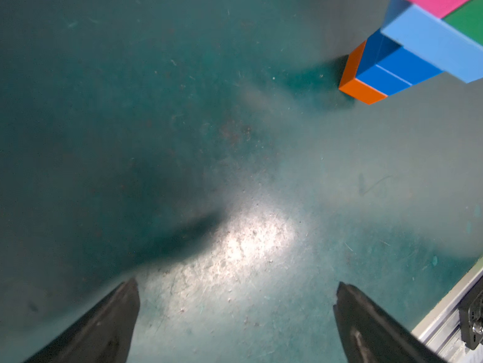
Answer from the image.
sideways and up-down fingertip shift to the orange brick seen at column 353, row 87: Right: 87 millimetres; up: 76 millimetres.
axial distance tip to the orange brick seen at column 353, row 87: 107 millimetres.
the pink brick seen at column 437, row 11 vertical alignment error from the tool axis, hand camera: Up: 107 millimetres.
